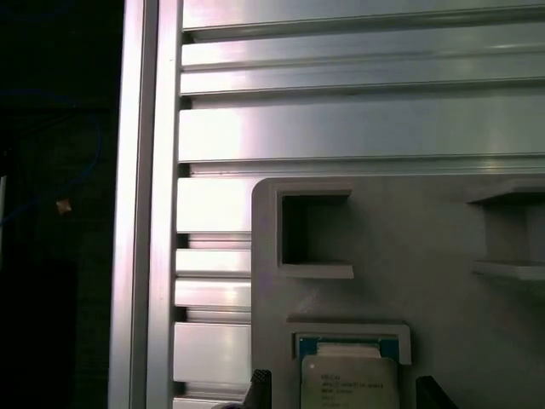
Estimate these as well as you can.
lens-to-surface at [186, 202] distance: 18 centimeters
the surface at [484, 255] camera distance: 16 centimeters
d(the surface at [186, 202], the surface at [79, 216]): 106 centimeters
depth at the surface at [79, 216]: 108 centimeters
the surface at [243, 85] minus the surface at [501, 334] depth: 3 centimeters
